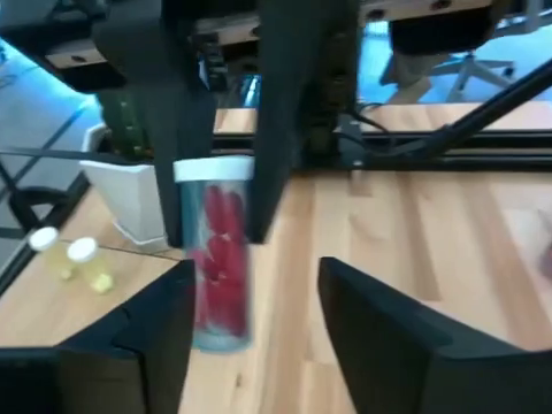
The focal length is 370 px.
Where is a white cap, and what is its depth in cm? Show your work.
Pixel: (84, 247)
Endpoints: (73, 260), (93, 239)
Span in pixels = sqrt((93 - 73)^2 + (260 - 239)^2) = 29 px
True span: about 2.6 cm
Depth = focal length * true span / span in pixels = 370 * 2.6 / 29 = 33.2 cm
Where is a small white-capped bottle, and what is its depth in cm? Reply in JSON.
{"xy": [46, 243], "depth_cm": 37.5}
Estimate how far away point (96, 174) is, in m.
0.409
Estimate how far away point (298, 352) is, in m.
0.358
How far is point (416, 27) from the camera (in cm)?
14.5
